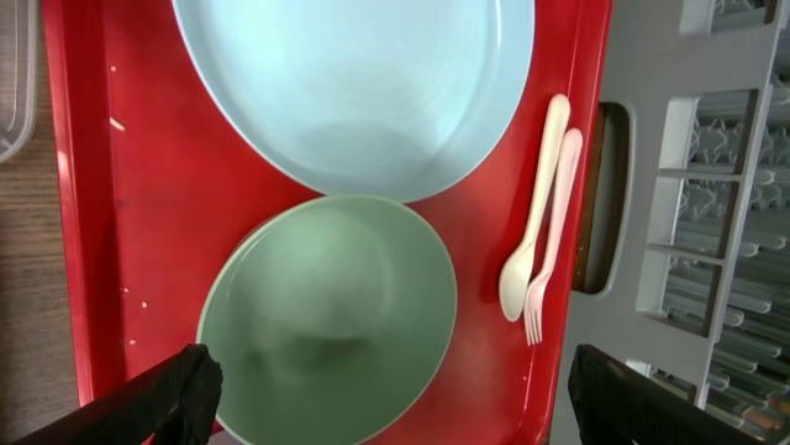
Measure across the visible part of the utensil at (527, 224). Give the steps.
Real size ≈ 15.3 cm
Edge pixels: (506, 315), (559, 94)
Size in the image = √((559 - 506)² + (315 - 94)²) = 227 px
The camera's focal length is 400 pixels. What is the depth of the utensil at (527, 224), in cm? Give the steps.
Depth = focal length · real size / size in the image = 400 · 15.3 / 227 = 27.0 cm
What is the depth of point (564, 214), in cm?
28.7
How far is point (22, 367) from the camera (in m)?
0.157
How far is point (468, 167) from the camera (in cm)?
22.2
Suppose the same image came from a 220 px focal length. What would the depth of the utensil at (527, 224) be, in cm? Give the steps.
Depth = focal length · real size / size in the image = 220 · 15.3 / 227 = 14.8 cm
